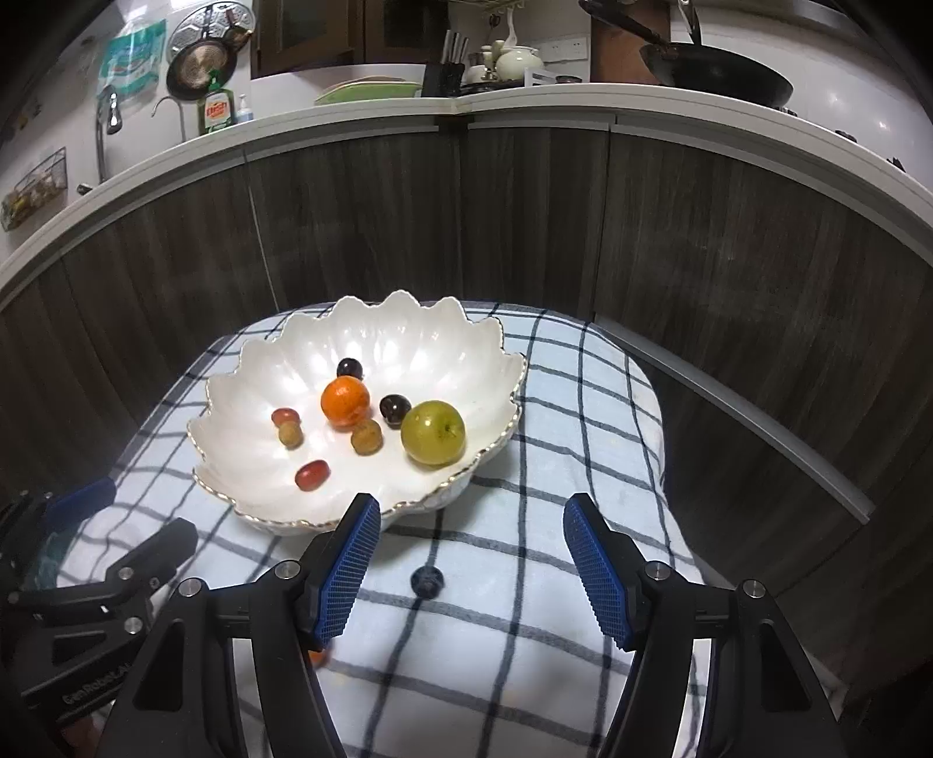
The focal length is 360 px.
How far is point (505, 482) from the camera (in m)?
0.27
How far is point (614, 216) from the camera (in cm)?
45.8
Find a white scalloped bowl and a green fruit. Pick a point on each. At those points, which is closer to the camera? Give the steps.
White scalloped bowl: pixel (413, 351), depth ≈ 37.0 cm
Green fruit: pixel (432, 427), depth ≈ 25.3 cm
Compare the depths: 25.3 < 37.0
Closer to the camera: green fruit
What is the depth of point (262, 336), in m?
0.46
